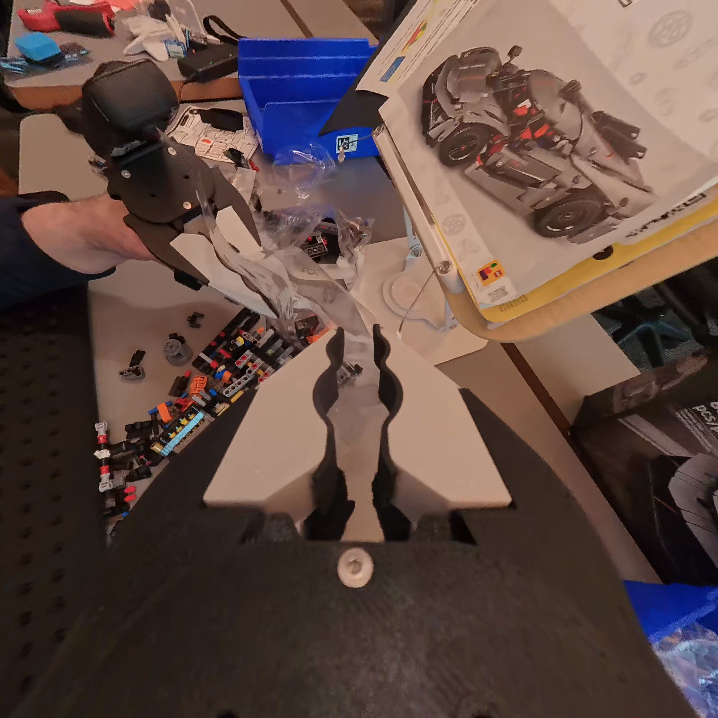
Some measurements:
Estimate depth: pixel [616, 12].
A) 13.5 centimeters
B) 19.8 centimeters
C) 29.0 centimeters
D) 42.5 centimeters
B
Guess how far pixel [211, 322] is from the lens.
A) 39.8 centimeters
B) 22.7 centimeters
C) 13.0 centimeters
A
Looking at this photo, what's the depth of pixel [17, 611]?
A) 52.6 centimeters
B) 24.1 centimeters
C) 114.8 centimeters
B
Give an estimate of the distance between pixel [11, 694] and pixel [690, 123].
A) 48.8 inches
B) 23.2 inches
B
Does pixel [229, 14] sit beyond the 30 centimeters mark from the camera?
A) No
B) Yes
B
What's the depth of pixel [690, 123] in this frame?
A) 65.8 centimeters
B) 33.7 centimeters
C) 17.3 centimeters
C
